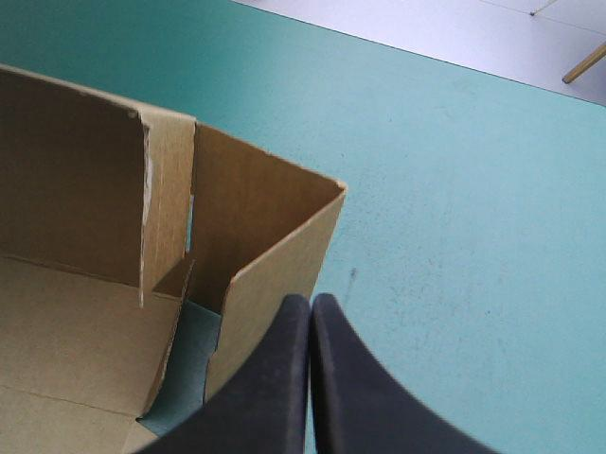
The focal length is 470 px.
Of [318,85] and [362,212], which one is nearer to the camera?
[362,212]

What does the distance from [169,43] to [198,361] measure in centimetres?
39.0

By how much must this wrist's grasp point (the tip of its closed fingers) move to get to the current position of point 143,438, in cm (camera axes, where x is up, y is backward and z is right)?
(-13.8, -22.2, -11.7)

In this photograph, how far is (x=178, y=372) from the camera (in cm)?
37.4

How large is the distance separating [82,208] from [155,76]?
266 millimetres

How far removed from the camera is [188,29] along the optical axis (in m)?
0.601

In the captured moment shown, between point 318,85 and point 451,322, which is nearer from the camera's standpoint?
point 451,322

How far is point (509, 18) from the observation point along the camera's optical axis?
83.23 inches

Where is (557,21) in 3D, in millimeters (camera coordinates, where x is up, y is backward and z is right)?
(843, -2163, 1167)

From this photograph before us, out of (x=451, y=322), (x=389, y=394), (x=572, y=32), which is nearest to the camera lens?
(x=389, y=394)

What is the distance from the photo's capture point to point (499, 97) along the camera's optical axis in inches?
24.49

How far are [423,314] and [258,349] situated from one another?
0.372 m

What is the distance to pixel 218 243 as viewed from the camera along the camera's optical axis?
0.335 metres

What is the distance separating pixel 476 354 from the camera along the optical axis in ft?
1.385

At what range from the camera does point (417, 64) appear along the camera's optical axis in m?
0.634

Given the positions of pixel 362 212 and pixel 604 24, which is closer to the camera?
pixel 362 212

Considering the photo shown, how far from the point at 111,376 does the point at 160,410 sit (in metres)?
0.047

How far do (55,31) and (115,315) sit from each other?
14.57 inches

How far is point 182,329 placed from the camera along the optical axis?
0.393 meters

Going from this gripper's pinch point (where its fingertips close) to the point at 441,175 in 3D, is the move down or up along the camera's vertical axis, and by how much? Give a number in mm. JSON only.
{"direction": "up", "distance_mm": 66}

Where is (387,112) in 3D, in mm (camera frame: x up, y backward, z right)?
(114, -575, 105)

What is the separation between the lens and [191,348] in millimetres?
385

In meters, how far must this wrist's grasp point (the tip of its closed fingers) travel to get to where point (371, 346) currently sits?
0.308

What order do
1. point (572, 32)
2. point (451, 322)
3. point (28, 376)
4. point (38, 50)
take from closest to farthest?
point (28, 376) < point (451, 322) < point (38, 50) < point (572, 32)

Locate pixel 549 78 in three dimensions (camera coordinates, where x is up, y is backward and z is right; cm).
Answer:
(51.2, -191.6, 100.3)

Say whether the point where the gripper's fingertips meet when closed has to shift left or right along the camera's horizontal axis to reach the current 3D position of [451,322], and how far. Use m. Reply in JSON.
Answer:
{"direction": "right", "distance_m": 0.136}

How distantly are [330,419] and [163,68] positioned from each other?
0.550 meters
